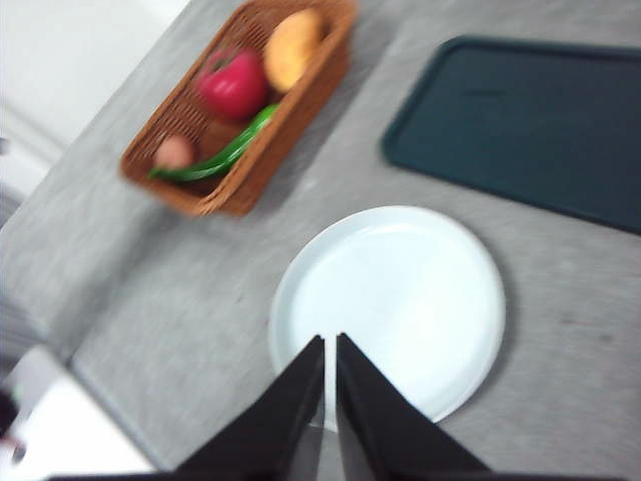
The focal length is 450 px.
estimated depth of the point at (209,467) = 0.068 meters
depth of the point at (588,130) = 0.360 meters
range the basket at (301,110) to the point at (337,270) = 0.186 meters
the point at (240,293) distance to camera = 0.444 meters
